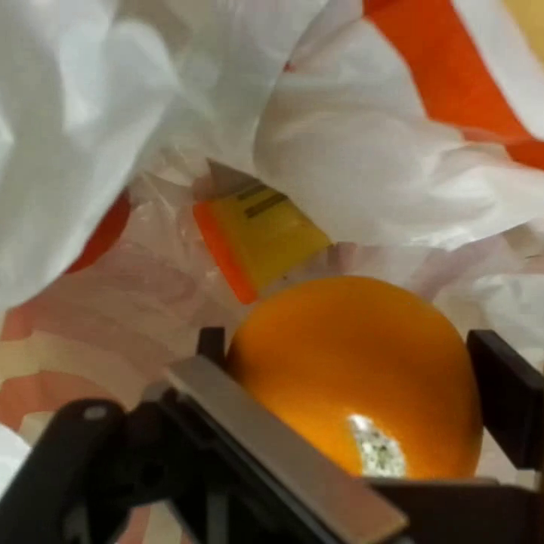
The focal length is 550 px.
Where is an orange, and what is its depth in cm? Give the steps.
Position in the image: (347, 350)
Opposite edges: (274, 296), (477, 460)
Size in pixels = sqrt((477 - 274)^2 + (460 - 296)^2) = 261 px
Physical size ≈ 6.3 cm
Distance = focal length * physical size / size in pixels = 550 * 6.3 / 261 = 13.3 cm
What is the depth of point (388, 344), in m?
0.132
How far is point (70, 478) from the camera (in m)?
0.089
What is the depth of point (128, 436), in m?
0.109
